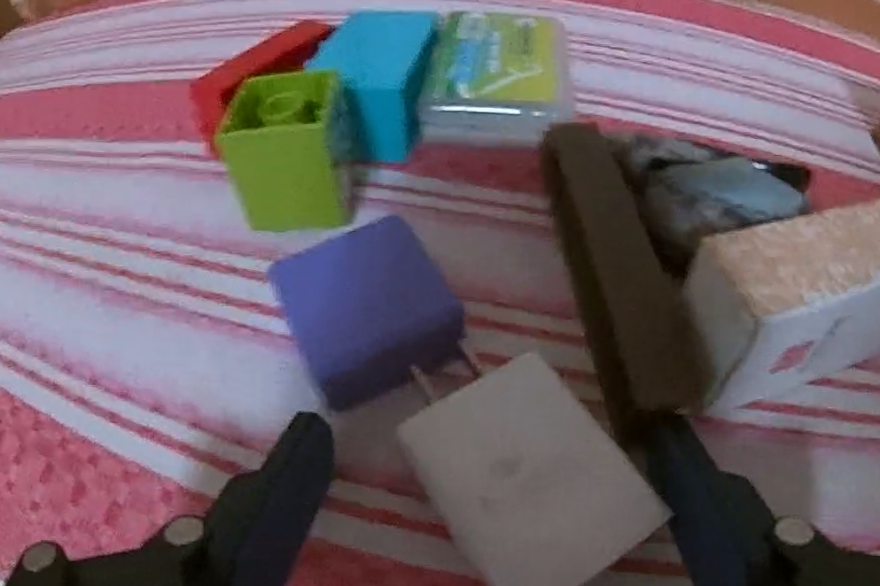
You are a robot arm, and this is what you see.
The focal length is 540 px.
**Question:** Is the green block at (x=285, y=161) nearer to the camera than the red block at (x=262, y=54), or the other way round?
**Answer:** green block

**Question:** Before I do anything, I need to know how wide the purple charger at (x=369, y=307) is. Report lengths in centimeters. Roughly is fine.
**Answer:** 4

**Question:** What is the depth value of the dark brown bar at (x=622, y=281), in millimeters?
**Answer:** 124

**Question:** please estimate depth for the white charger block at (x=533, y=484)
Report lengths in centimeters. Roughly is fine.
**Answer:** 10

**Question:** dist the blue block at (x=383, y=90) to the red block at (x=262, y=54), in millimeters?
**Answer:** 58

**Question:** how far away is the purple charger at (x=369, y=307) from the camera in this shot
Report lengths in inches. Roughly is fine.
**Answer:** 5

